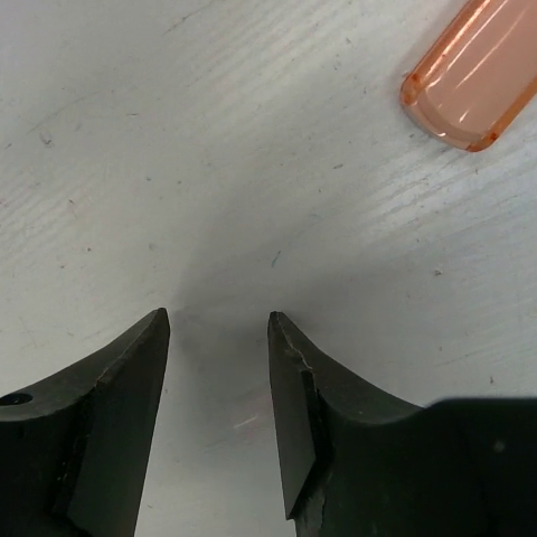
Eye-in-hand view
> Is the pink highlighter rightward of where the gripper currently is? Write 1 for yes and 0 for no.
1
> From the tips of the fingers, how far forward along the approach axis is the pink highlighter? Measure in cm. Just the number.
2.2
